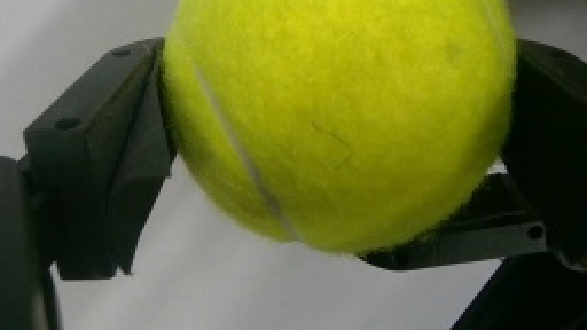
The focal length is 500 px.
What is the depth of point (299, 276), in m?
0.193
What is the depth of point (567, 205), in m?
0.081
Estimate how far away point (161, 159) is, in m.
0.093
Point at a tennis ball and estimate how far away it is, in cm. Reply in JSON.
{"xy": [340, 44], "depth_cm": 7.7}
